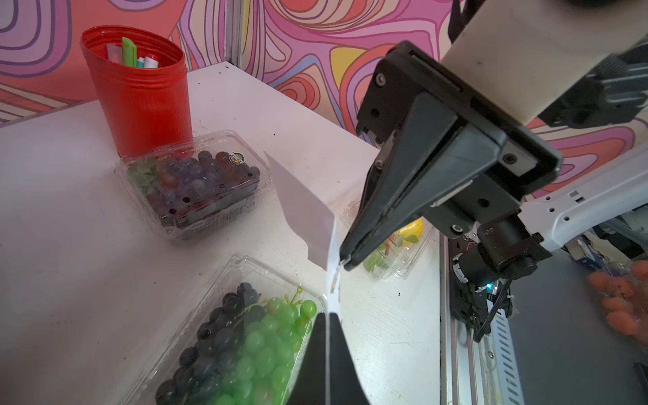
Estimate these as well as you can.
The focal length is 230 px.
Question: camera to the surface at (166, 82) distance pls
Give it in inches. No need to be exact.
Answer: Around 11 in

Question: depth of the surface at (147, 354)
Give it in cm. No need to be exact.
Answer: Around 23 cm

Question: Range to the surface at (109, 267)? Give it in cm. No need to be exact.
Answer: Around 26 cm

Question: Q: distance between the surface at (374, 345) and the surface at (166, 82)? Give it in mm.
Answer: Around 425 mm

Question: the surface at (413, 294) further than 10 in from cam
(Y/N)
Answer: Y

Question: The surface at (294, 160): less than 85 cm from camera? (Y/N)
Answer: Y

